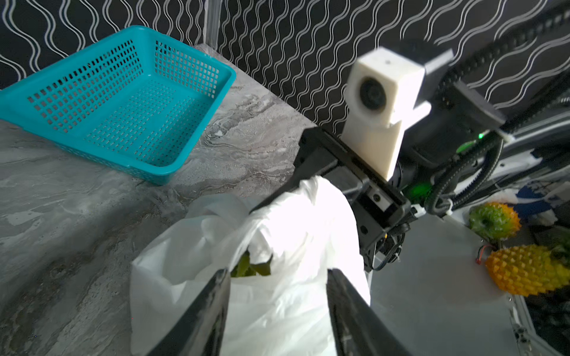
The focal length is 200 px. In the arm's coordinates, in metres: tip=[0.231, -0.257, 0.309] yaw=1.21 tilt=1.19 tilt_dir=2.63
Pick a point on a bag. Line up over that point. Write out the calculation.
Bag: pixel (301, 230)
Spot straight below the gripper: (269, 288)
Error right in the image: about 0.013 m
Error up in the image: about 0.026 m
Image right, in the arm's axes = (cos(yaw), sin(yaw)) = (cos(1.21), sin(1.21)) = (0.353, 0.936)
Image up, in the arm's axes = (-sin(yaw), cos(yaw)) = (-0.936, 0.353)
Move = error right * image right + error up * image up = 0.013 * (0.353, 0.936) + 0.026 * (-0.936, 0.353) = (-0.020, 0.021) m
Target = tip + move = (0.231, -0.257) + (-0.020, 0.021) = (0.211, -0.236) m
Distance to move = sqrt((-0.020)^2 + 0.021^2) = 0.029 m
Lined up before the move (within 0.02 m)? 0.029 >= 0.02, so no
